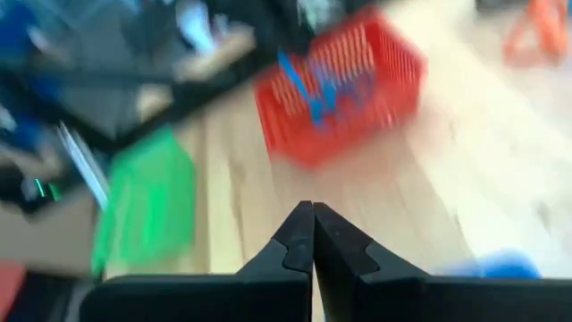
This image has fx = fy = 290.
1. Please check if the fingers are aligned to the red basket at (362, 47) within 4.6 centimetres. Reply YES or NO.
NO.
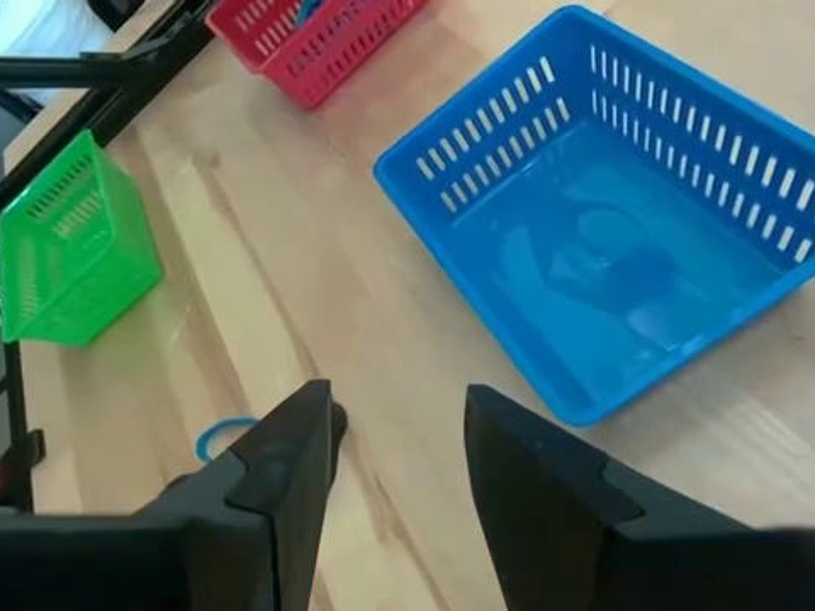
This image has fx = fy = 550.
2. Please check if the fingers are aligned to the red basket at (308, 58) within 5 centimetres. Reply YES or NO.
NO.
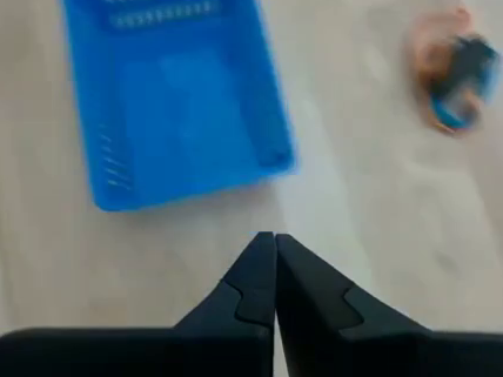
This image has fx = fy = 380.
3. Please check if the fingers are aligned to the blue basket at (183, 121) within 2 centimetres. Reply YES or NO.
NO.
